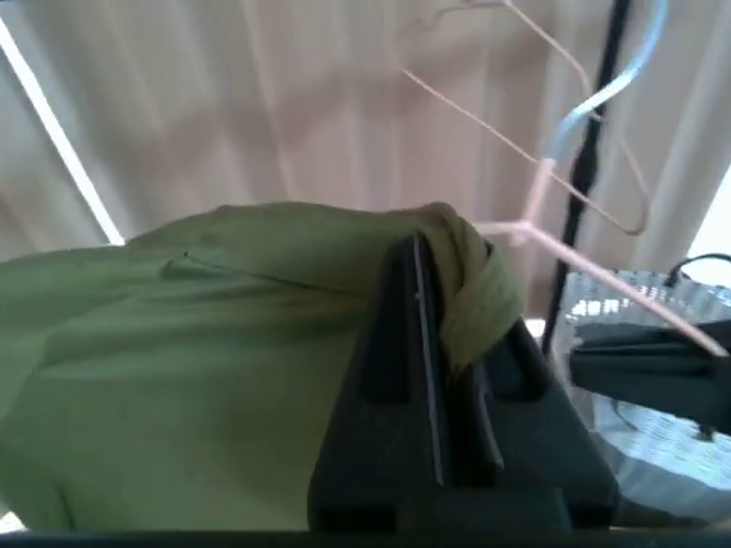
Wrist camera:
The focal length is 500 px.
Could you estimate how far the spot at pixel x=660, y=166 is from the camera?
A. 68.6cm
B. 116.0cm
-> B
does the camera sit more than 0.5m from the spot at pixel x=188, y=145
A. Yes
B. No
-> A
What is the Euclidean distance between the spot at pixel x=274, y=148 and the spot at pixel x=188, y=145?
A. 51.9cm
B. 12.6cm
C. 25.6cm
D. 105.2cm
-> B
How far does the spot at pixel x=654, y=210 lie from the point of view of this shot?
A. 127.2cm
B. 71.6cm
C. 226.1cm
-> A
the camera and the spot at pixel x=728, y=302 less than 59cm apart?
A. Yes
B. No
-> B
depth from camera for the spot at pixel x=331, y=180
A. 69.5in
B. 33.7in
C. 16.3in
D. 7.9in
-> B
